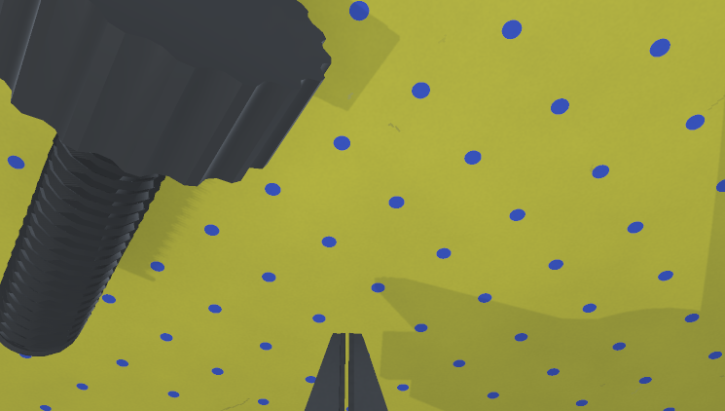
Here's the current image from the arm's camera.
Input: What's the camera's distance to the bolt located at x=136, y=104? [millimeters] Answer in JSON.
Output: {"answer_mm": 69}
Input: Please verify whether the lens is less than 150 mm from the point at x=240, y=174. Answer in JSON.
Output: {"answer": true}
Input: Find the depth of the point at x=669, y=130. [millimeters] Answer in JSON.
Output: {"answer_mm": 126}
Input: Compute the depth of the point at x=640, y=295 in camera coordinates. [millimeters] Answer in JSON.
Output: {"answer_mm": 158}
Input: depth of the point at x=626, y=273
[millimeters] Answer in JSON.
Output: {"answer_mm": 153}
